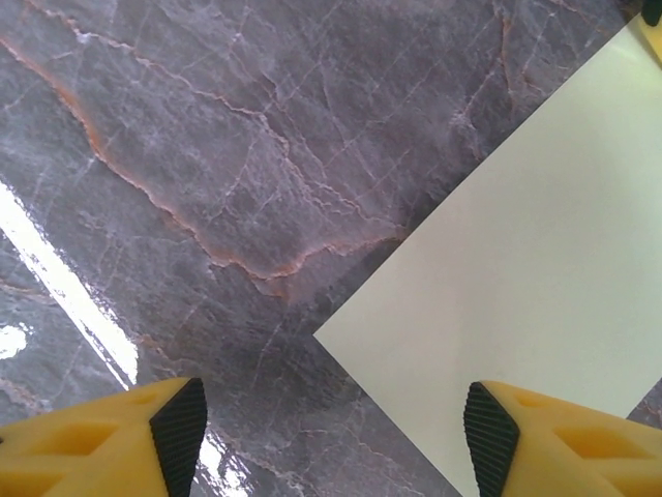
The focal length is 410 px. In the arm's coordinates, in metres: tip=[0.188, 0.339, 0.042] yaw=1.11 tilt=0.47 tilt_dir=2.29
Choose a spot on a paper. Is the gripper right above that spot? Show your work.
Paper: at (528, 284)
Spot straight below the gripper: (318, 359)
Gap right in the image ≈ 0.072 m
Gap up in the image ≈ 0.021 m
Image right, in the arm's axes = (cos(yaw), sin(yaw)) = (cos(1.11), sin(1.11)) = (0.445, 0.896)
Image up, in the arm's axes = (-sin(yaw), cos(yaw)) = (-0.896, 0.445)
Move = gap right * image right + gap up * image up = 0.072 * (0.445, 0.896) + 0.021 * (-0.896, 0.445) = (0.013, 0.074) m
Target = tip + move = (0.188, 0.339) + (0.013, 0.074) = (0.201, 0.413) m
Distance to move = sqrt(0.013^2 + 0.074^2) = 0.075 m
Lined up (within 0.02 m)? 0.075 >= 0.02, so no
